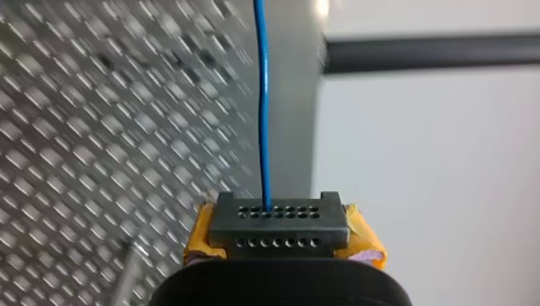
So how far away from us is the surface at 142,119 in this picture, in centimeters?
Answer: approx. 24.3 cm
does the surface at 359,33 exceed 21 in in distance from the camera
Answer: no
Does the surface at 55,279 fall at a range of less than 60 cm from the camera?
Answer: yes
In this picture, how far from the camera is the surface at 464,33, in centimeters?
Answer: approx. 29.1 cm
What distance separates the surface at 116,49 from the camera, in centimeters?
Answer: approx. 22.5 cm
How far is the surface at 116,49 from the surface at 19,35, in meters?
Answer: approx. 0.052 m
